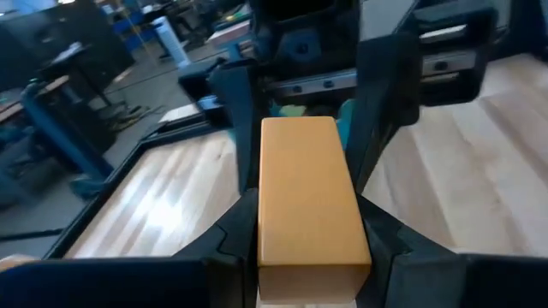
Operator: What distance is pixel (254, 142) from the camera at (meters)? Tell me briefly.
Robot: Looks like 0.143 m.
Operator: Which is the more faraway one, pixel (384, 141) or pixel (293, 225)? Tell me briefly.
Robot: Pixel (384, 141) is further.
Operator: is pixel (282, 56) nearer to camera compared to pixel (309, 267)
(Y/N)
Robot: N
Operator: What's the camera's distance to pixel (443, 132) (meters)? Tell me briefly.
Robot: Pixel (443, 132) sits about 0.342 m away.
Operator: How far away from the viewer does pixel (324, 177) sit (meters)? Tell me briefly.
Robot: I'd estimate 0.086 m.
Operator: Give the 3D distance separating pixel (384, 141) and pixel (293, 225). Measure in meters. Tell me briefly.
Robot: About 0.083 m apart.
